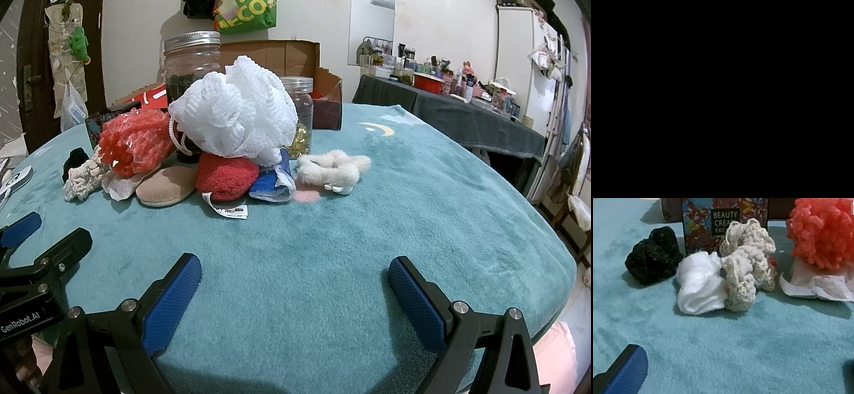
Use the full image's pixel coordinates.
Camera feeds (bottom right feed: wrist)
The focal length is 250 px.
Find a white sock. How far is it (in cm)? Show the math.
Pixel: (698, 288)
Edge pixels: (679, 287), (724, 278)
Size in the image = √((724 − 679)² + (287 − 278)²) = 46 px
Actual size ≈ 2.7 cm
Depth = focal length × actual size / size in the image = 250 × 2.7 / 46 = 14.7 cm
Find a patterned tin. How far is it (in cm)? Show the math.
Pixel: (725, 209)
Edge pixels: (682, 215), (768, 206)
Size in the image = √((768 − 682)² + (215 − 206)²) = 86 px
Actual size ≈ 6.7 cm
Depth = focal length × actual size / size in the image = 250 × 6.7 / 86 = 19.5 cm
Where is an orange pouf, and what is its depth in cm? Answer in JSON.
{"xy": [826, 234], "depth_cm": 13.7}
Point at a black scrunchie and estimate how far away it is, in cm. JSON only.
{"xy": [653, 258], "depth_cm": 15.3}
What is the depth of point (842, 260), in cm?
14.9
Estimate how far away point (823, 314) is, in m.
0.143
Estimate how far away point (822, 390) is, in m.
0.097
